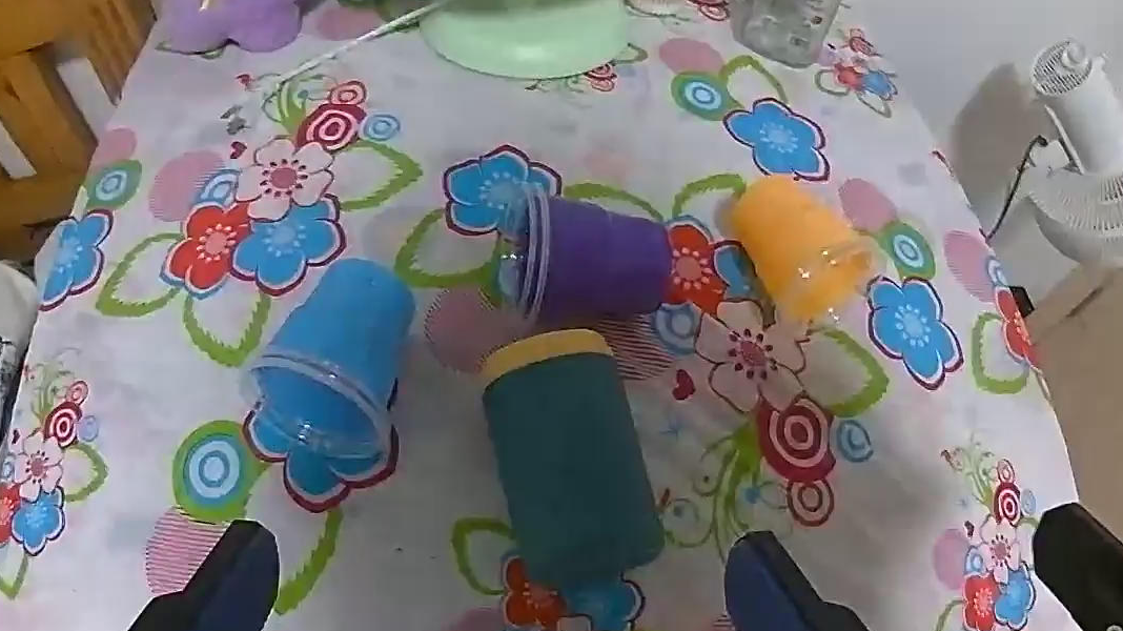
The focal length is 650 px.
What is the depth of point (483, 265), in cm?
38.4
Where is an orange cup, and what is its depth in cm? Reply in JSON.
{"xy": [809, 259], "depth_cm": 31.8}
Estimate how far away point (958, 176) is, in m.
0.819
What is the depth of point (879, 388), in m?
0.349
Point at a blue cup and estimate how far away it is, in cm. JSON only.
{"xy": [324, 377], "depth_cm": 27.2}
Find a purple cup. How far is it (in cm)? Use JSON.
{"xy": [570, 259], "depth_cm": 31.3}
